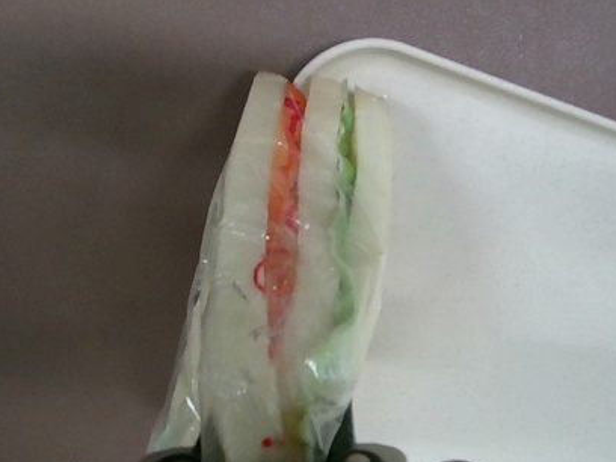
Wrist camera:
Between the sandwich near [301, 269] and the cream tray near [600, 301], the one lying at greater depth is the cream tray.
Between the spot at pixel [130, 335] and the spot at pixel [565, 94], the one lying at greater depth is the spot at pixel [130, 335].
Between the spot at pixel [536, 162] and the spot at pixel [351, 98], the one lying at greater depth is the spot at pixel [536, 162].
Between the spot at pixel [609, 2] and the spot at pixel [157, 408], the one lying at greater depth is the spot at pixel [157, 408].
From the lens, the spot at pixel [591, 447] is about 260 mm away.
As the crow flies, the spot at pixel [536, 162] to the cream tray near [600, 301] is 68 mm.
